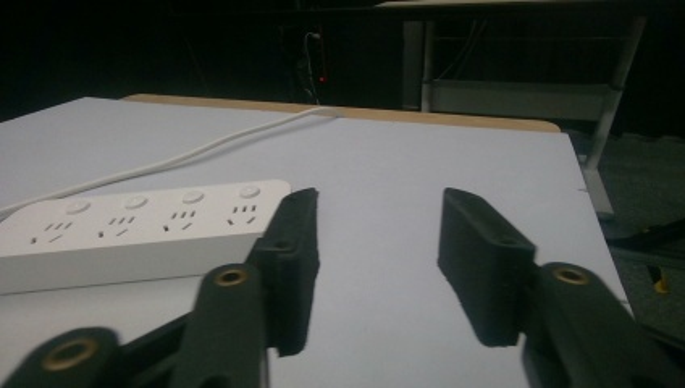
Give me the range from the camera to pixel (617,96). In m, please. Number only.
1.413

Can you estimate how far pixel (422,168) is from pixel (33,337), in m? Number only.
0.316

I'd like to know which is nearer the camera: pixel (33,337) or pixel (475,215).
pixel (475,215)

Is pixel (338,236) more distant from the camera than 0.6 m? (Y/N)
N

farther from camera: pixel (398,293) than pixel (364,170)? (Y/N)
N

does pixel (422,168) exceed 0.63 m in distance from the camera
(Y/N)
N

